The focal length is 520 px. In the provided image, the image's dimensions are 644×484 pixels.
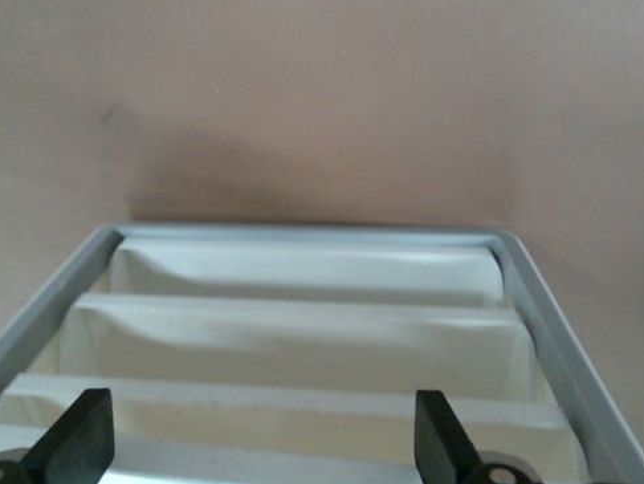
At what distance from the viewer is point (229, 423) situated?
22.7 cm

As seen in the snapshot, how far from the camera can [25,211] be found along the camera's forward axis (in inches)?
14.67

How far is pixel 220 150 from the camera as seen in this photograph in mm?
334

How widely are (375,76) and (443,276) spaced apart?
0.134 m

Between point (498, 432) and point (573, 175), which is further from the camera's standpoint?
point (573, 175)

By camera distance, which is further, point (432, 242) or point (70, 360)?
point (432, 242)

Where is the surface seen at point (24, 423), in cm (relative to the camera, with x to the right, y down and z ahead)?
(-13.6, 8.3, 22.9)

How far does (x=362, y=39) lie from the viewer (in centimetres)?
29.2

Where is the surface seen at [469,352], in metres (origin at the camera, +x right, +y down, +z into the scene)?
(0.079, 0.059, 0.281)

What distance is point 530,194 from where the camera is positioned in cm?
33.0

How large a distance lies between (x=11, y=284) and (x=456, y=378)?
1.162 feet

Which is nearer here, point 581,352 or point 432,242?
point 581,352

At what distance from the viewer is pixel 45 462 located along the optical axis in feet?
0.370

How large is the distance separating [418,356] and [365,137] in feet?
0.443

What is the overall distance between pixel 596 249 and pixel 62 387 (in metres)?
0.326

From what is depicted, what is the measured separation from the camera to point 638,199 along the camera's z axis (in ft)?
1.068

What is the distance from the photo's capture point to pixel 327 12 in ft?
0.939

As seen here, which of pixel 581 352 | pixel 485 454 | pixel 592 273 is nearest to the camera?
pixel 485 454

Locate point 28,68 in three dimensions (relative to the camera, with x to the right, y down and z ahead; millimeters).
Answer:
(-190, -112, 317)

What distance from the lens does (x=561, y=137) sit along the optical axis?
1.018 feet

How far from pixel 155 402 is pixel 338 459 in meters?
0.099

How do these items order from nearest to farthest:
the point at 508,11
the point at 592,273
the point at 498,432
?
the point at 498,432, the point at 508,11, the point at 592,273

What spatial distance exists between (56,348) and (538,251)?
0.303 m
